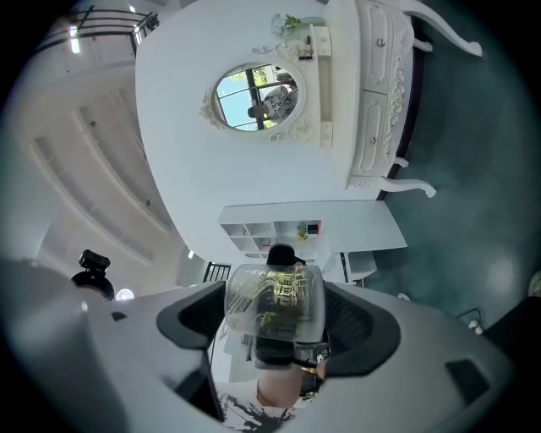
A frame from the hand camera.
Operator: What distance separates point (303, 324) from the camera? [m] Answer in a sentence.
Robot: Seen from the camera, point (303, 324) lies at a depth of 0.082 metres.
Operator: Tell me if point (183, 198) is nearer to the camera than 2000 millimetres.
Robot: yes
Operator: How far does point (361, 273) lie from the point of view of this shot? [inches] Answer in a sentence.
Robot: In camera coordinates, point (361, 273) has a depth of 54.2 inches.
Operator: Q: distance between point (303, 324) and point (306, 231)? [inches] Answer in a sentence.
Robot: The actual distance between point (303, 324) and point (306, 231) is close to 58.5 inches.
